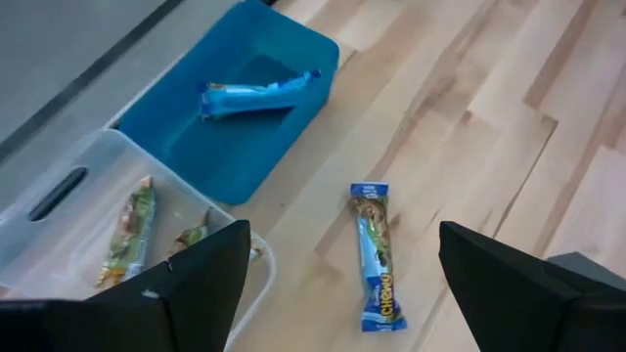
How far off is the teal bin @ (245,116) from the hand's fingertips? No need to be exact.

Roughly 27 centimeters

